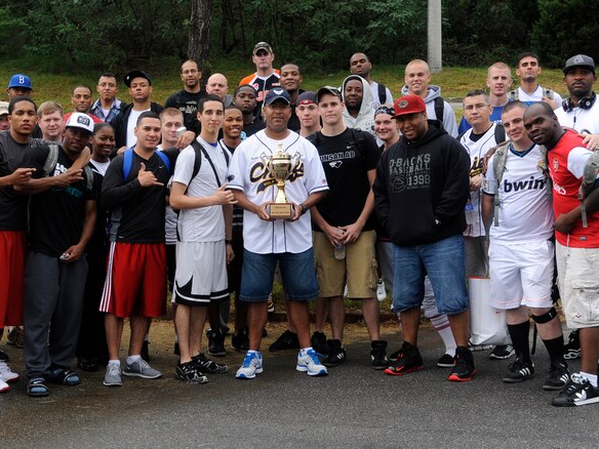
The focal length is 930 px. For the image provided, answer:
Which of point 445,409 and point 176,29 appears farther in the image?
point 176,29

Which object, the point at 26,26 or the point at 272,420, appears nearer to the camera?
the point at 272,420

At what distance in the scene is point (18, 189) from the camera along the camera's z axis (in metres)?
7.54

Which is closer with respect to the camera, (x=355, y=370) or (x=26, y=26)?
(x=355, y=370)

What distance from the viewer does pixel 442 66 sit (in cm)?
3416

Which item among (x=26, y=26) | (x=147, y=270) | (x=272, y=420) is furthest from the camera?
(x=26, y=26)

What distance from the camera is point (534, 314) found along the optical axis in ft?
23.8

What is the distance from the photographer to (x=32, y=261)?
305 inches

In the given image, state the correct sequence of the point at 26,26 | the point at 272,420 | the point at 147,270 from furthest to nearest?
1. the point at 26,26
2. the point at 147,270
3. the point at 272,420

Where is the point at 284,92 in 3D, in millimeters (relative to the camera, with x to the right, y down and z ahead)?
(-131, -1155, 8187)

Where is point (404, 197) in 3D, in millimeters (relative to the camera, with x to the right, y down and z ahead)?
(870, -225, 7749)

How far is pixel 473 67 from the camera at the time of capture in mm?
34643

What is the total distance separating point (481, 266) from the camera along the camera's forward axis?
27.0 ft

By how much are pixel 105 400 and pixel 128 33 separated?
86.3ft

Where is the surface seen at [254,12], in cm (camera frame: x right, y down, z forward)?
(-162, -770, 3398)

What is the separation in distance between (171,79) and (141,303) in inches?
949

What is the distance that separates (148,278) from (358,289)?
1856mm

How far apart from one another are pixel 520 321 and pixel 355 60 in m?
4.26

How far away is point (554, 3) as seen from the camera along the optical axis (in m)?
31.4

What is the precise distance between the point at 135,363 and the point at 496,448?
3.43 meters

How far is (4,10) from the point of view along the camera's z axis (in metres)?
32.4

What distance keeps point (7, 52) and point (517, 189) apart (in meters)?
30.6

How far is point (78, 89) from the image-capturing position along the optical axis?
10.4 metres
